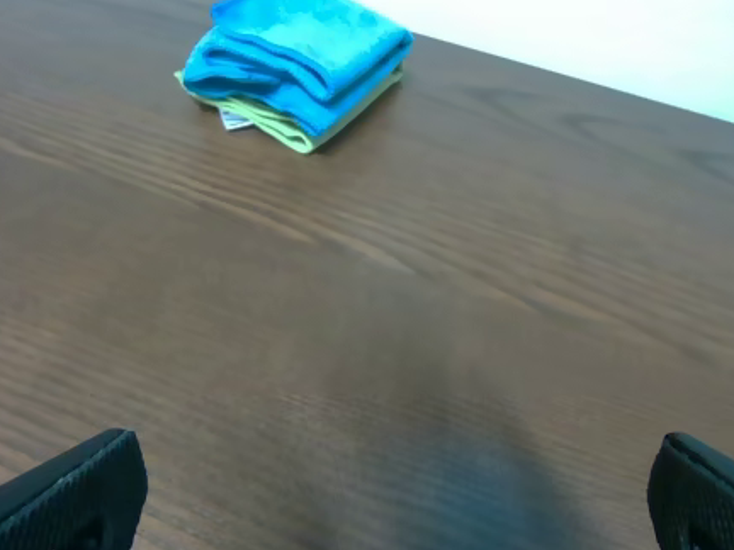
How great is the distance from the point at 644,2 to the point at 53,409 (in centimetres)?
57.8

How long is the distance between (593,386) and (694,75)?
0.420m

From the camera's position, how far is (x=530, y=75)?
540 mm

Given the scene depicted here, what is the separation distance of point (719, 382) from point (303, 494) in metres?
0.235

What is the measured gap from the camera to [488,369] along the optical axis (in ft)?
0.928

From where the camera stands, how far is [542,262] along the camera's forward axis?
34.6cm

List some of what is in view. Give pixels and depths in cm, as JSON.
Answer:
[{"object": "thin yellow-green cloth", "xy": [306, 145], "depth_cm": 38.4}, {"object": "folded bright blue towel cloth", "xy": [298, 44], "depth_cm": 35.7}]

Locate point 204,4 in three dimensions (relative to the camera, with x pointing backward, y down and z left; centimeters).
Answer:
(-54.2, -26.6, 15.8)

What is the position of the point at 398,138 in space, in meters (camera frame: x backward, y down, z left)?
(-0.423, -0.105, -0.025)

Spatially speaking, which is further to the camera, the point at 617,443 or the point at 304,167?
the point at 304,167

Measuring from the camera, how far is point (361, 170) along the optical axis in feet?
1.264

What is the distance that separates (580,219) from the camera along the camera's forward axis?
1.260 ft

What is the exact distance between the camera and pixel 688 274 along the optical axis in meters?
0.359

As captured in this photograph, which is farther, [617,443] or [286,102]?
[286,102]

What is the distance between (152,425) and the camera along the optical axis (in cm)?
23.8

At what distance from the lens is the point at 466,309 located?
1.013 ft

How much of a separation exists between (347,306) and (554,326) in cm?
11.8

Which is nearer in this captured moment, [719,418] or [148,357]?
[148,357]
